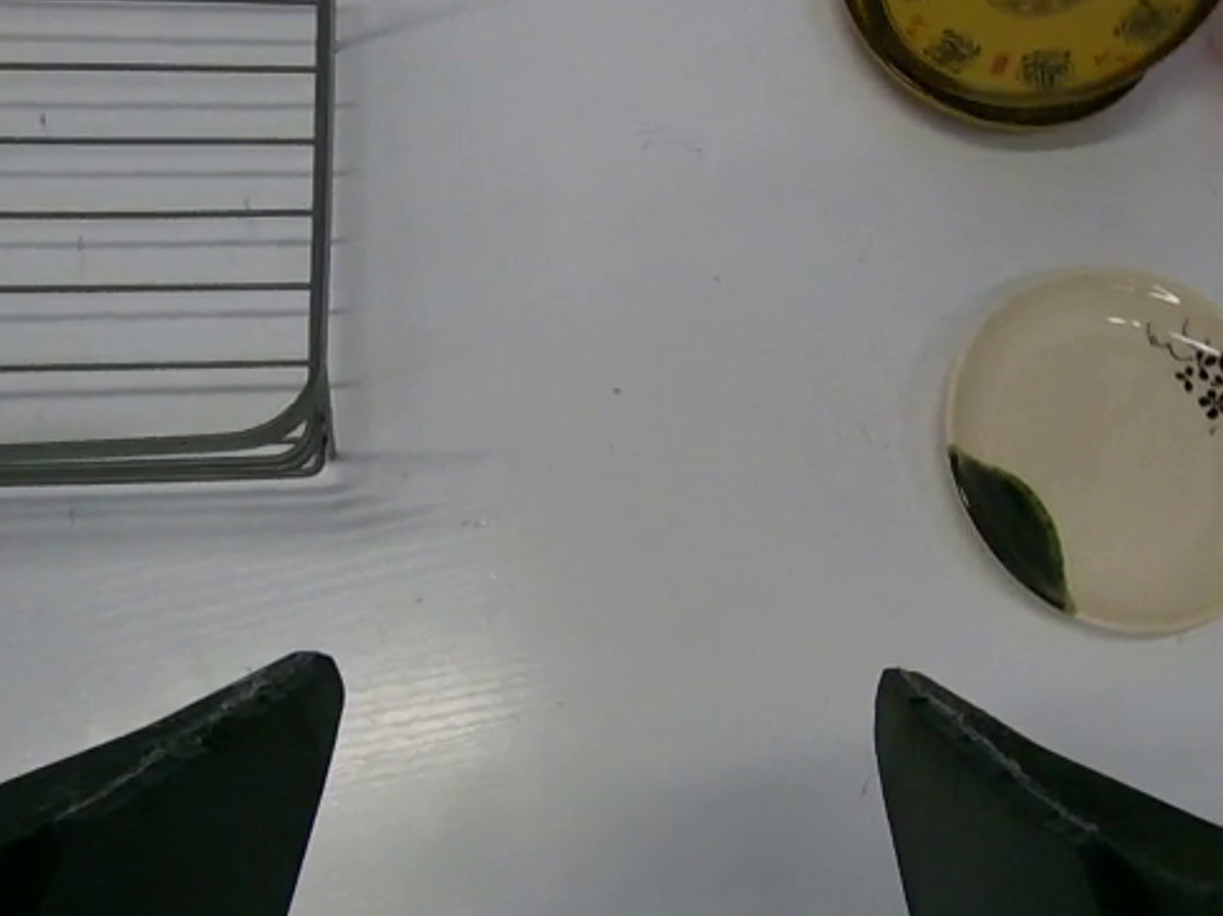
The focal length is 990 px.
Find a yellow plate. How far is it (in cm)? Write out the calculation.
Location: (1007, 34)
Endpoints: (891, 32), (1191, 32)
Size in pixels = 1191 - 891 = 300 px
Actual size: about 12.3 cm
Depth = focal length * actual size / size in pixels = 990 * 12.3 / 300 = 40.6 cm
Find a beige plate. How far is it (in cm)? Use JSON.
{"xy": [1125, 437], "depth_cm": 40.7}
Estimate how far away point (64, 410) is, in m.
0.362
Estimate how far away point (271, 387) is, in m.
0.373
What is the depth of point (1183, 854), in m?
0.078
